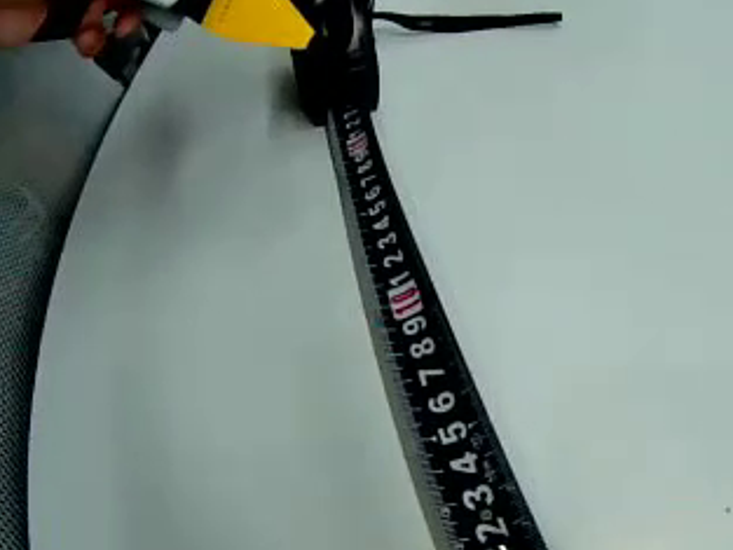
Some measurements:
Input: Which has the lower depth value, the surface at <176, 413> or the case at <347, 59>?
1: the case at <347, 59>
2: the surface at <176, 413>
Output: 2: the surface at <176, 413>
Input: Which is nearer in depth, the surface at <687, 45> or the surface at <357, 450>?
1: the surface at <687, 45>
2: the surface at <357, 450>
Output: 2: the surface at <357, 450>
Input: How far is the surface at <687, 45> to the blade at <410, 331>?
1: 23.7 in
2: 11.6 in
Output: 2: 11.6 in
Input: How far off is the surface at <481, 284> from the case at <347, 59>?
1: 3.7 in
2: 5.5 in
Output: 2: 5.5 in
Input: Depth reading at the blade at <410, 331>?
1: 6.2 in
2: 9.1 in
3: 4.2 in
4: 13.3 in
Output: 1: 6.2 in
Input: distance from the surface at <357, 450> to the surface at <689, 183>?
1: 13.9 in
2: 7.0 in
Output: 2: 7.0 in
